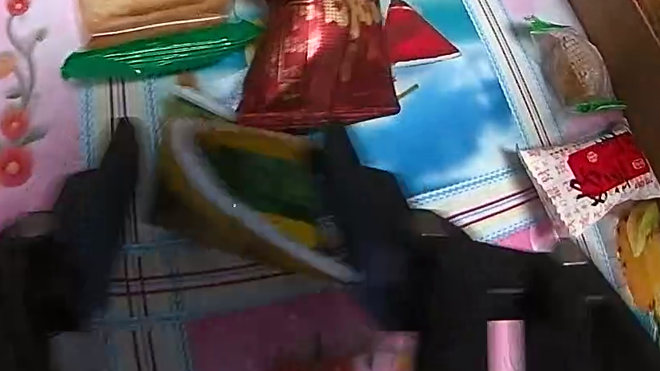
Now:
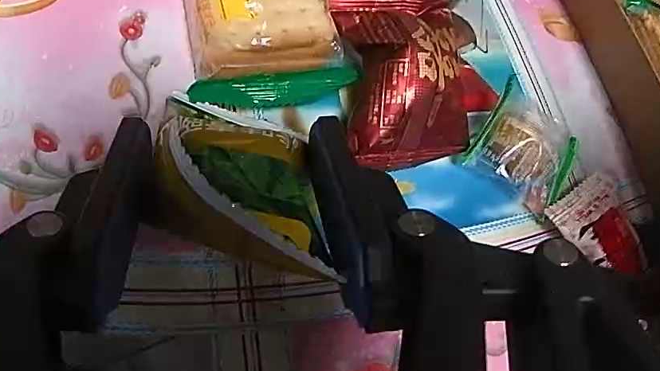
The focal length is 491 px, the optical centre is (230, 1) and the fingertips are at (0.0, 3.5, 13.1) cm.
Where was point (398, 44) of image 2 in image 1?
out of view
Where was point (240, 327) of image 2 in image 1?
[130, 322]
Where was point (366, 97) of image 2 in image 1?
[264, 48]
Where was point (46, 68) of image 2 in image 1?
out of view
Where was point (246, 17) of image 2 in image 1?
out of view
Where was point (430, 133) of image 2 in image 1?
[346, 88]
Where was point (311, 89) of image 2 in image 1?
[208, 51]
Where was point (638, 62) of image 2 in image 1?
out of view
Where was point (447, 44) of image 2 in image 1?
out of view
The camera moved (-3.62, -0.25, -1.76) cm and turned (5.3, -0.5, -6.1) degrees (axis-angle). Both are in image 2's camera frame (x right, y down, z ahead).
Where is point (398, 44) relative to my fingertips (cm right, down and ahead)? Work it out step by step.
Match in image 1: out of view, so can't triangulate
Depth by eye ≈ 15.8 cm
Right of the camera ≈ 5.6 cm
Down from the camera ≈ 1.5 cm
Offset = (right, down, depth) - fingertips = (5.6, 1.5, 15.8) - (0.0, 3.5, 13.1) = (5.6, -2.0, 2.7) cm
Would closing now pinch that exact spot? no
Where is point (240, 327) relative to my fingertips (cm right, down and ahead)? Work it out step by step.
Match in image 1: (130, 322)
Lens distortion: too large to triangulate
Depth by eye ≈ 11.4 cm
Right of the camera ≈ 0.3 cm
Down from the camera ≈ 9.0 cm
Offset = (right, down, depth) - fingertips = (0.3, 9.0, 11.4) - (0.0, 3.5, 13.1) = (0.3, 5.5, -1.7) cm
Would closing now pinch that exact spot? no
